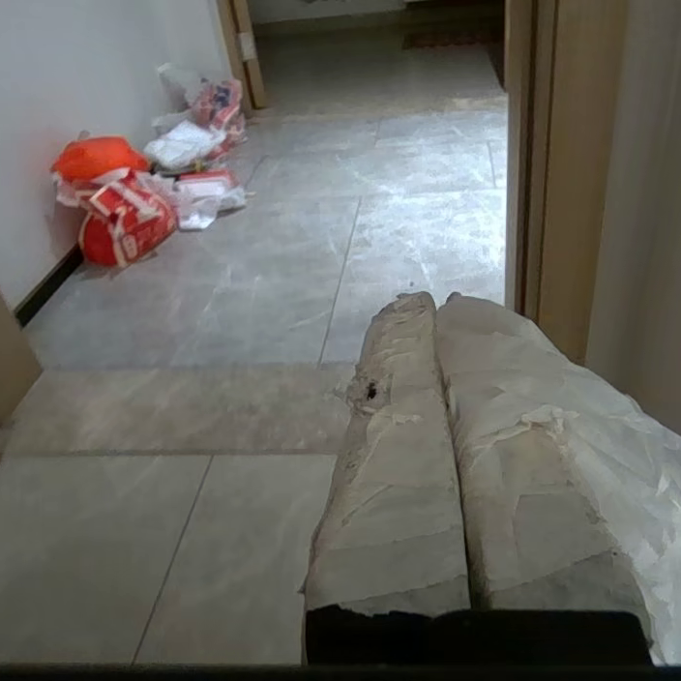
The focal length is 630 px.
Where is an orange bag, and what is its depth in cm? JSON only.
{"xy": [92, 156], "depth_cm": 154.7}
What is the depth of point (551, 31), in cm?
66.3
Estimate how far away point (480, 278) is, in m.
1.477
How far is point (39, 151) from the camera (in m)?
1.584
